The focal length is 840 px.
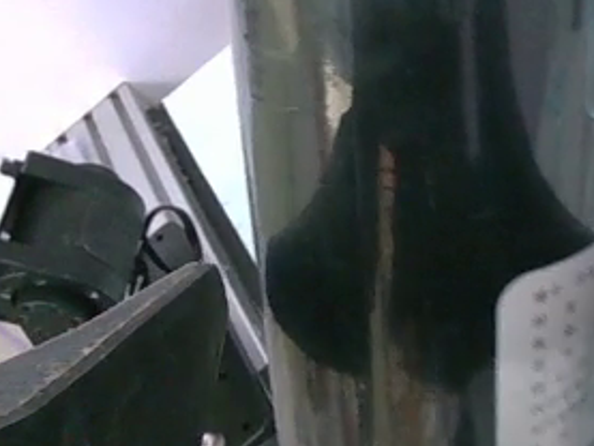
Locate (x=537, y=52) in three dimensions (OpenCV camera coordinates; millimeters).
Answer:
(27, -19, 91)

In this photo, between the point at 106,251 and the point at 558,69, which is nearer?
the point at 558,69

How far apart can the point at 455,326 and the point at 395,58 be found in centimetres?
3.4

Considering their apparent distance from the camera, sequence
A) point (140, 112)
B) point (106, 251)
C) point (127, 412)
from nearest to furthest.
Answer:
1. point (127, 412)
2. point (106, 251)
3. point (140, 112)

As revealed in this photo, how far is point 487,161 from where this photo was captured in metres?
0.095

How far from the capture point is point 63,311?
1.432 ft

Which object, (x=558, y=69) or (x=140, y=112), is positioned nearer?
(x=558, y=69)

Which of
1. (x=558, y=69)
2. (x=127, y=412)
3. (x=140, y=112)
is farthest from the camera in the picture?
(x=140, y=112)

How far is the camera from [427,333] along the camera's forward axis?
0.103 m

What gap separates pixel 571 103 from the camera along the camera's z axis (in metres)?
0.095

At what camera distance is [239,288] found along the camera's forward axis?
0.546 meters

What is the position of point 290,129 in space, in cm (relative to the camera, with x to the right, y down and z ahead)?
(-0.1, -1.1, 10.2)

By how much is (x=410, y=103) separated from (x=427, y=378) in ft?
0.116

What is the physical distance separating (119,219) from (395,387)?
36.3 cm

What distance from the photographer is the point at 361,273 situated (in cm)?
10.3

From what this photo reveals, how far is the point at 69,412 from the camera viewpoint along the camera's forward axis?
3.80 inches

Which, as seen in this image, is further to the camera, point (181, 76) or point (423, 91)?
point (181, 76)

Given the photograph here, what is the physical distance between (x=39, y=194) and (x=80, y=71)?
341 mm

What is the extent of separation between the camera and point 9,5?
70.8 centimetres

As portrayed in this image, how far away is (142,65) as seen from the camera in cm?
77.4

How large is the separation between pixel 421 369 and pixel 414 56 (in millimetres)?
39

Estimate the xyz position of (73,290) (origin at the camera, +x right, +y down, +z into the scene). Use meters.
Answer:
(-0.107, 0.033, 0.438)

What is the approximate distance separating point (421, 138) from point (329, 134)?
0.011m
